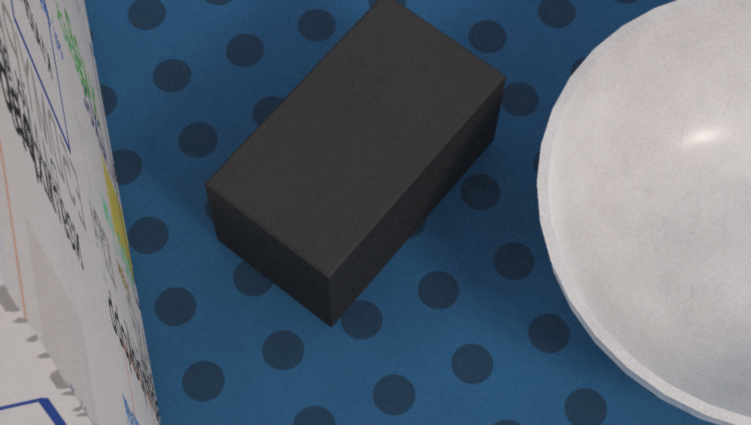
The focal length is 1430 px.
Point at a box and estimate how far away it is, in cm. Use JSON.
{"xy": [356, 158], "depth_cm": 39.6}
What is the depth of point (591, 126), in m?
0.42
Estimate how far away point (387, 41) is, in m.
0.41
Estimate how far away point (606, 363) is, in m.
0.42
